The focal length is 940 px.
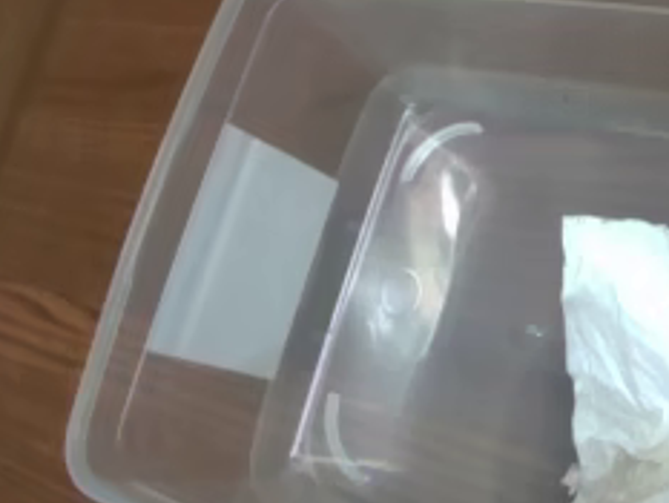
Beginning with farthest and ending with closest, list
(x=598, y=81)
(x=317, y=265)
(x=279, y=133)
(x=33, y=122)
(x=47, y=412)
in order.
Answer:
(x=33, y=122)
(x=47, y=412)
(x=317, y=265)
(x=279, y=133)
(x=598, y=81)

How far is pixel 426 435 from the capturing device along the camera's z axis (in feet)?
1.16

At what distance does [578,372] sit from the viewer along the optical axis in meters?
0.28

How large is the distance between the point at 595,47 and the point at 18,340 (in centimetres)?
34.8

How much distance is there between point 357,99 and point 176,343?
0.12 meters

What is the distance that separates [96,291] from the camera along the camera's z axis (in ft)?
1.61

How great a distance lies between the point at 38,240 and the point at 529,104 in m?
0.29

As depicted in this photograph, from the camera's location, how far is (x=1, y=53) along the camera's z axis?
21.99 inches

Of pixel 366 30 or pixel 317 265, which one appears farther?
pixel 317 265

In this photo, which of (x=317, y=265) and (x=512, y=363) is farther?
(x=317, y=265)

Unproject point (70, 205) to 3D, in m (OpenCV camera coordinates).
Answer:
(-0.132, -0.023, 0.519)

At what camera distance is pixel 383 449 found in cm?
36.3

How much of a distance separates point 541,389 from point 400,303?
0.07 meters

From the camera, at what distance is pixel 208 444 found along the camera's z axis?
34.9 centimetres

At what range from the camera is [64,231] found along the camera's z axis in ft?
1.69

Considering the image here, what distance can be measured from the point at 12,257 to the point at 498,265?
0.951ft

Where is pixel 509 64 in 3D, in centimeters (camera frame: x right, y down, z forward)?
(6.4, -6.8, 33.5)

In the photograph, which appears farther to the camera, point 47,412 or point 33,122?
point 33,122

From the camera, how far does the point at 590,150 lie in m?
0.34

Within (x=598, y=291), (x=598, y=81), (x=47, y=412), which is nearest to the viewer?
(x=598, y=291)

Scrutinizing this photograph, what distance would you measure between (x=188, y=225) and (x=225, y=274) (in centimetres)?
2.4

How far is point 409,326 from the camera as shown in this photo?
368 mm

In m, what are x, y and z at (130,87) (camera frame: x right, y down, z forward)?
(-0.102, -0.085, 0.518)
